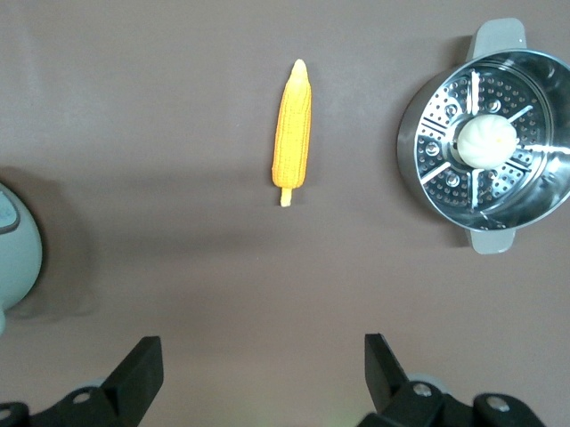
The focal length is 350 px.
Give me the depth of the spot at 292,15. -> 48.3 centimeters.
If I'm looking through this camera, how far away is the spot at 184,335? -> Roughly 60.5 centimeters.
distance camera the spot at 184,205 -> That's 55.0 centimeters.
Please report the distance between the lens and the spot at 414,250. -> The camera is 56.6 centimeters from the spot at 414,250.
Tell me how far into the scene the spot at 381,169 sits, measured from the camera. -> Estimated at 53.5 centimeters.
